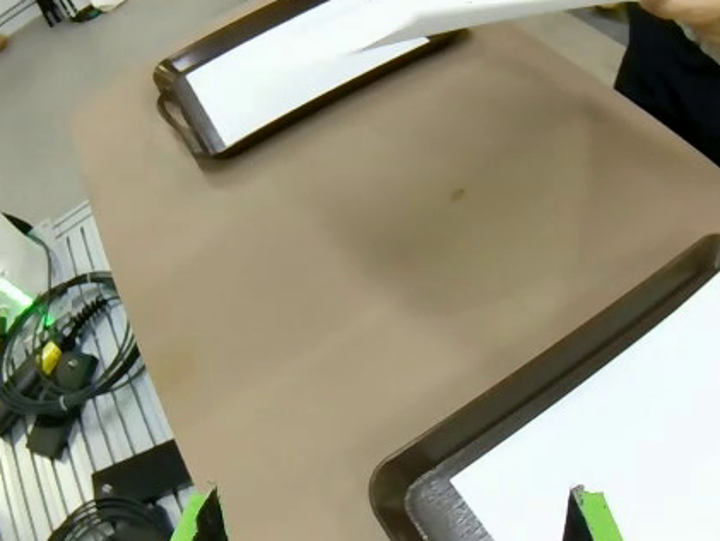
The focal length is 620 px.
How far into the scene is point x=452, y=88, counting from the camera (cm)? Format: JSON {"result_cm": 71.8}
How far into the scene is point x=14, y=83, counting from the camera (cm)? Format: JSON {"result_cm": 307.1}
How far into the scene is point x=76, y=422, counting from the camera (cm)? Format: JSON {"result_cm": 74.5}
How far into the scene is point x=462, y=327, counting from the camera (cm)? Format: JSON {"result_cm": 52.7}
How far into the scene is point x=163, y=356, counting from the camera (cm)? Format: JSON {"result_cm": 58.8}
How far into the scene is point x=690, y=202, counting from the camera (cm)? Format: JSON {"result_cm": 54.7}
